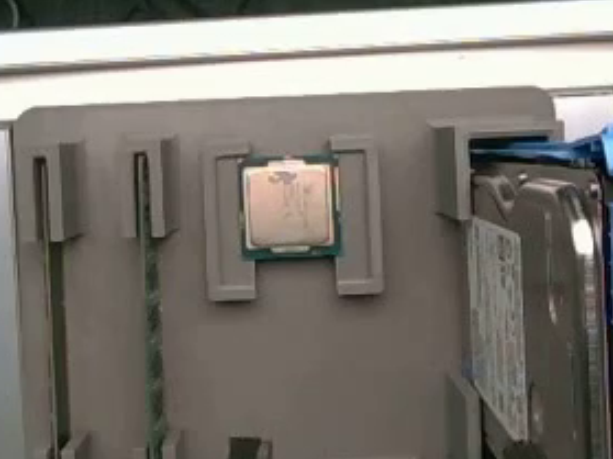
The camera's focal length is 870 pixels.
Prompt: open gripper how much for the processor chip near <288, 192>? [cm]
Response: 3.5 cm

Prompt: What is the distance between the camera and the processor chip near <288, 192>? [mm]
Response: 321 mm

